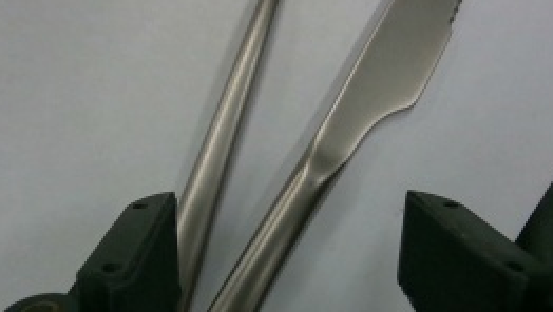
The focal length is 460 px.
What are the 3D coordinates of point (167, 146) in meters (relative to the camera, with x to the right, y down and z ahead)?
(-0.031, -0.003, 0.128)

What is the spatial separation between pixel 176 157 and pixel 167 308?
5.1cm

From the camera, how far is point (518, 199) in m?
0.140

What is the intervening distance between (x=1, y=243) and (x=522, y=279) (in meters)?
0.123

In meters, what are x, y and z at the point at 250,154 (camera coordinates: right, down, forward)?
(-0.008, 0.000, 0.131)

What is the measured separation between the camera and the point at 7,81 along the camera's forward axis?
123 millimetres

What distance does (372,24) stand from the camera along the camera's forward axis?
0.452 feet

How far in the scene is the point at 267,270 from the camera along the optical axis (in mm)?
128

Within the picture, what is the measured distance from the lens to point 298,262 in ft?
0.427

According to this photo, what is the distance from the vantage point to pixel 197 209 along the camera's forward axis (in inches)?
4.99

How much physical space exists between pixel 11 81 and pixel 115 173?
38 mm

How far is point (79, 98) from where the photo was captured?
125 millimetres

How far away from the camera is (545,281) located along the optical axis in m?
0.067

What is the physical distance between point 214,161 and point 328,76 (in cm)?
4.1

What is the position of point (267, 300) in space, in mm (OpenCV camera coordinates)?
(-3, 41, 128)

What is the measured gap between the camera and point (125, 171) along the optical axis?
126 millimetres

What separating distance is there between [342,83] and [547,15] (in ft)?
0.217
